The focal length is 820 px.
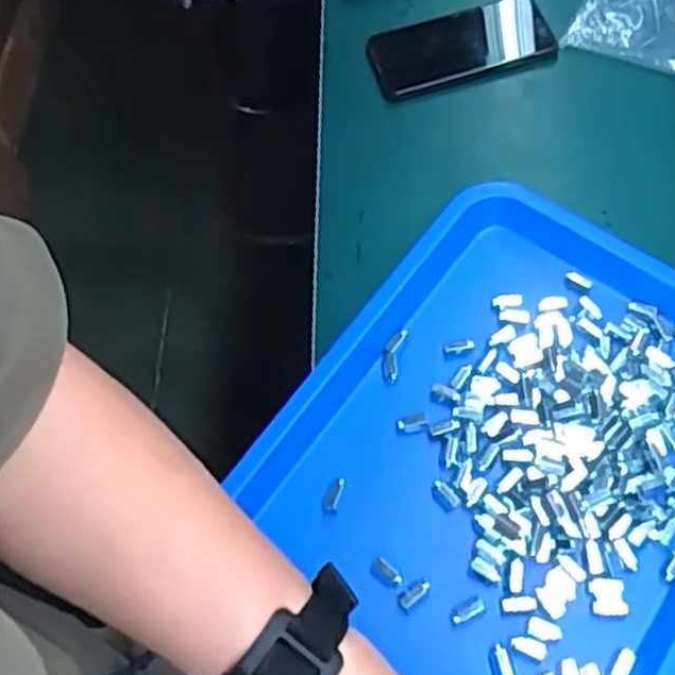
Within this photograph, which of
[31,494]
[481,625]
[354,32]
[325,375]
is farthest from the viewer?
[354,32]

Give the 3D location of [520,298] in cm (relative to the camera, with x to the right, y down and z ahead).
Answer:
(14.2, -3.1, 62.4)

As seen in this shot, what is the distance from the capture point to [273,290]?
1.530m

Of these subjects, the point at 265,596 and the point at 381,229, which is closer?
the point at 265,596

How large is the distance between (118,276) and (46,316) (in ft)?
3.943

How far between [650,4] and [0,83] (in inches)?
51.65

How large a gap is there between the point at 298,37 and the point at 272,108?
19.6cm

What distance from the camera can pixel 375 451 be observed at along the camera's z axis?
59.7cm

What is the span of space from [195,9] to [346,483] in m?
0.708

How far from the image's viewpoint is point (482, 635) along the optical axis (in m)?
0.541

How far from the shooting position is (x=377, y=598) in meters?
0.558

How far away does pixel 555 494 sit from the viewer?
55.9cm

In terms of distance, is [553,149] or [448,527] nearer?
[448,527]

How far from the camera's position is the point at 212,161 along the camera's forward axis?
4.543ft

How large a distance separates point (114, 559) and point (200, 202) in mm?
1186

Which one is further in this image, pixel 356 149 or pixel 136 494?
pixel 356 149

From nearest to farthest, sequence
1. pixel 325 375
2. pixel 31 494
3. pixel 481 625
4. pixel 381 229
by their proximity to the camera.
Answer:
pixel 31 494 < pixel 481 625 < pixel 325 375 < pixel 381 229

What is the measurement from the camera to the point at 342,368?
608 millimetres

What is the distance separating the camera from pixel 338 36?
0.744m

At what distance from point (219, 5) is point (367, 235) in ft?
1.658

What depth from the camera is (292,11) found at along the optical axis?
3.259 ft

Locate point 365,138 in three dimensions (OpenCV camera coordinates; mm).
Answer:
(24, -174, 702)

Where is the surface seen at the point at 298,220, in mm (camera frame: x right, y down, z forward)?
(-72, -219, 1522)
